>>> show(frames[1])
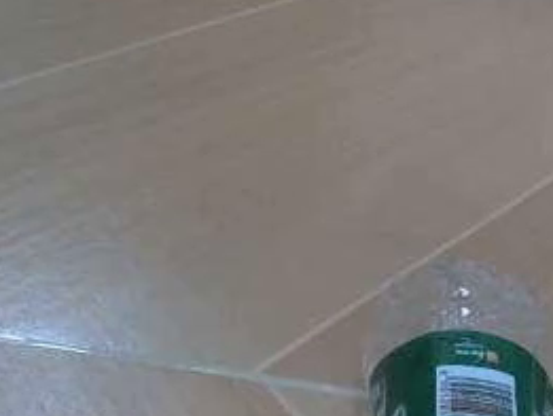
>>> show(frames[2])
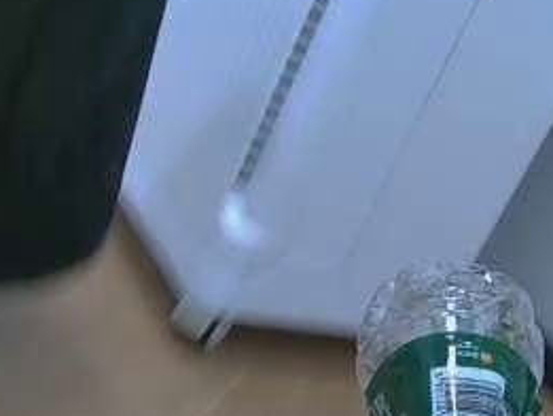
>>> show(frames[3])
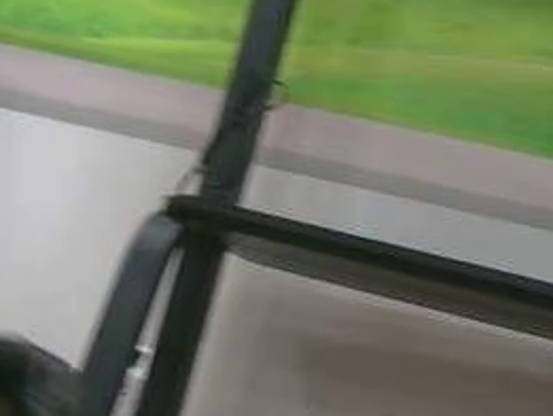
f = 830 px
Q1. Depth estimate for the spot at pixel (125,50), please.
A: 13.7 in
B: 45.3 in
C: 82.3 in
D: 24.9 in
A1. B: 45.3 in

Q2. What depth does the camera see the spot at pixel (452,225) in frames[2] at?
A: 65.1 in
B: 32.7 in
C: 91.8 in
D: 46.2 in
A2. B: 32.7 in

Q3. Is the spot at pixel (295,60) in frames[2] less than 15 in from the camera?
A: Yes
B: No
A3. B: No

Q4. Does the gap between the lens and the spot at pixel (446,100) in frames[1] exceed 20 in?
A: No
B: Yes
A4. A: No

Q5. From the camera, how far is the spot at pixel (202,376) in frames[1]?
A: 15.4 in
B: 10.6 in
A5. B: 10.6 in

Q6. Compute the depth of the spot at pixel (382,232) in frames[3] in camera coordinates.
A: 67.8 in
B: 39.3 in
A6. B: 39.3 in

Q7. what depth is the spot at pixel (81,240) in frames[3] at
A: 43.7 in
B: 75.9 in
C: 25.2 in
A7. A: 43.7 in

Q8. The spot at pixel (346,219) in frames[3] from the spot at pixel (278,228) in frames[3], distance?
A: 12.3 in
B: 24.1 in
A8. A: 12.3 in

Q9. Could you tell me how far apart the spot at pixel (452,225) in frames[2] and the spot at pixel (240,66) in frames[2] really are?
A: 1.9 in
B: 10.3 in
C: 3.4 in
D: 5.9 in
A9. B: 10.3 in

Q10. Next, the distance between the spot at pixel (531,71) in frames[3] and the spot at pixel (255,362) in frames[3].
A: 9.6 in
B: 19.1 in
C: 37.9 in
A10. B: 19.1 in

